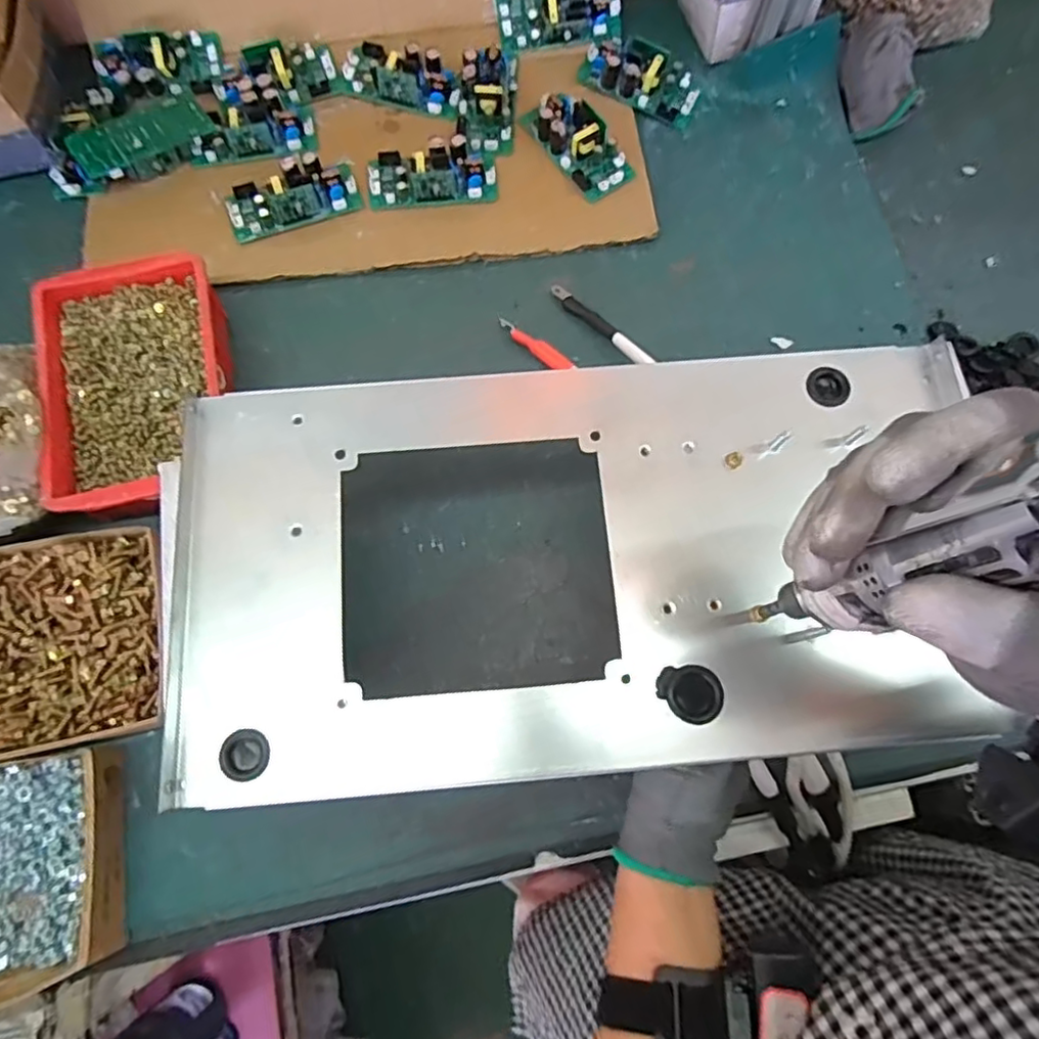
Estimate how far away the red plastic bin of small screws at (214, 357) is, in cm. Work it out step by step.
Endpoints: (133, 260), (133, 510)
Actual span ≈ 20.1 cm
Span in pixels = 510 - 260 = 250 px
Focal length ≈ 640 px
Depth = focal length * actual span / span in pixels = 640 * 20.1 / 250 = 51.5 cm
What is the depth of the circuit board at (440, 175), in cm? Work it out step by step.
Endpoints: (367, 177), (495, 167)
Actual span ≈ 11.9 cm
Span in pixels = sqrt((495 - 367)^2 + (177 - 167)^2) = 128 px
Depth = focal length * actual span / span in pixels = 640 * 11.9 / 128 = 59.5 cm
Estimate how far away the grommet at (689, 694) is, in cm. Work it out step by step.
Endpoints: (655, 692), (724, 692)
Actual span ≈ 3.6 cm
Span in pixels = 724 - 655 = 69 px
Depth = focal length * actual span / span in pixels = 640 * 3.6 / 69 = 33.4 cm
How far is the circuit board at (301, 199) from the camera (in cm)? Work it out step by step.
Endpoints: (226, 213), (353, 175)
Actual span ≈ 12.0 cm
Span in pixels = sqrt((353 - 226)^2 + (213 - 175)^2) = 133 px
Depth = focal length * actual span / span in pixels = 640 * 12.0 / 133 = 57.7 cm
